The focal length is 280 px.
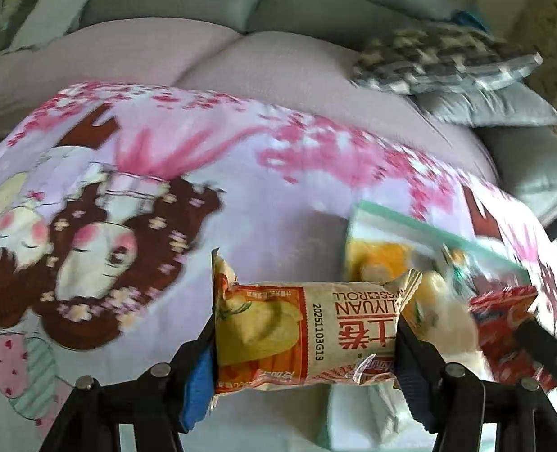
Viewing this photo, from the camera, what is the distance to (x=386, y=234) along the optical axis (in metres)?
0.290

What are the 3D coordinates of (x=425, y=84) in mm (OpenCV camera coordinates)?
(302, -310, 474)

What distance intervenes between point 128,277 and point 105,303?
0.103ft

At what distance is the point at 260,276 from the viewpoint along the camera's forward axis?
236 mm

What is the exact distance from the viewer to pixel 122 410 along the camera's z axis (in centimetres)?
6.0

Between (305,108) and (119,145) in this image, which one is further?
(305,108)

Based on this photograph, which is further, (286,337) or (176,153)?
(176,153)

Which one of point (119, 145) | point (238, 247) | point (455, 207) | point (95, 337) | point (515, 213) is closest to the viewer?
point (95, 337)

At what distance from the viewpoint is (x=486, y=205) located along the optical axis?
0.388 metres

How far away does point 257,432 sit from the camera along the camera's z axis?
0.516 ft

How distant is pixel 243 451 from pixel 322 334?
0.462 feet

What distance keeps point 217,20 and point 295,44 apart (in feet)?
1.188

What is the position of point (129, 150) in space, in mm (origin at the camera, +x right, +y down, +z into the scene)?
(-179, -92, 287)

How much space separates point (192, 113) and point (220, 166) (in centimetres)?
12.1

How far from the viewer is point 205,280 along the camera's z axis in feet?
0.735

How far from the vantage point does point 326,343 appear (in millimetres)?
87

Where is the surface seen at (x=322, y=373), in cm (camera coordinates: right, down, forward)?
(1.5, 5.2, 8.7)

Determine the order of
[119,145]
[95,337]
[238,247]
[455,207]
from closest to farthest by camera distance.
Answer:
[95,337] < [238,247] < [119,145] < [455,207]

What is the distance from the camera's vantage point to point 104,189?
253 millimetres

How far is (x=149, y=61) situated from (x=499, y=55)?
748 millimetres

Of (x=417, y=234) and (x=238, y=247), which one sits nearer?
(x=238, y=247)

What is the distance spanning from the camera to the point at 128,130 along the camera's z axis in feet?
1.007

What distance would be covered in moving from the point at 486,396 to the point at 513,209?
0.554 metres
